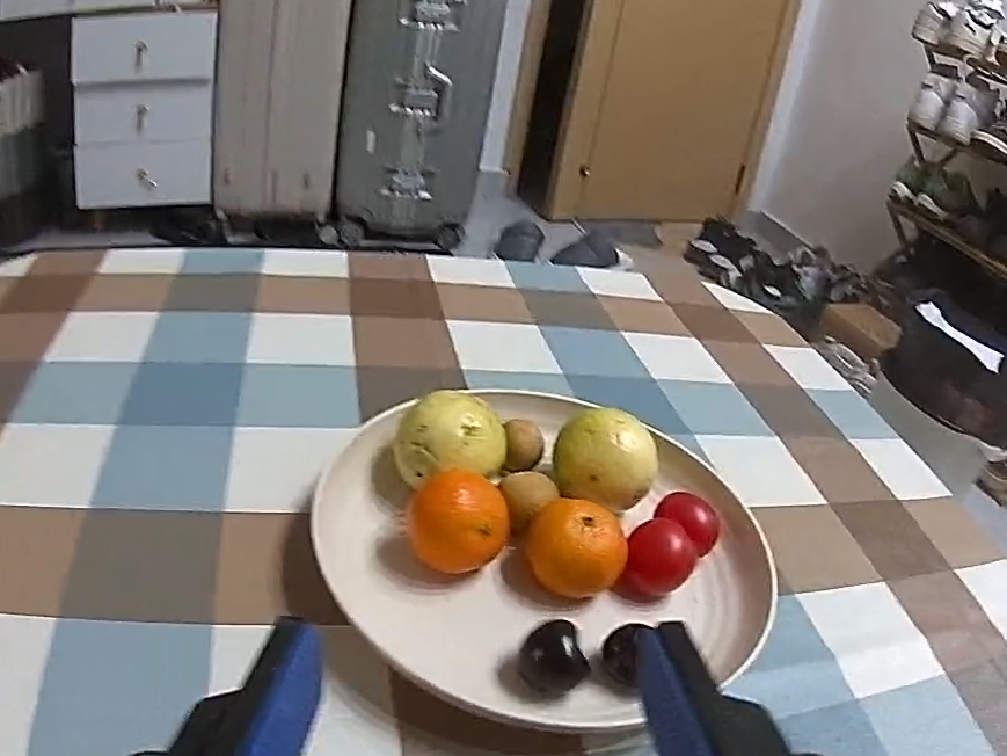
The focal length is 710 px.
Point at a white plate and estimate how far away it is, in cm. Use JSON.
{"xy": [452, 639], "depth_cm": 30.6}
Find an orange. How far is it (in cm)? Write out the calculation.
Pixel: (574, 539)
Edge pixels: (530, 525), (621, 571)
Apparent span = √((621 − 530)² + (571 − 525)²) = 102 px
Actual span ≈ 4.7 cm
Depth = focal length × actual span ÷ apparent span = 710 × 4.7 ÷ 102 = 32.7 cm
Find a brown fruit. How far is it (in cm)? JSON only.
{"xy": [530, 492], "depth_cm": 35.4}
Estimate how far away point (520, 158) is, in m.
2.662
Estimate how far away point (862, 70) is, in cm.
225.4
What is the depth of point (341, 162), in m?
1.843
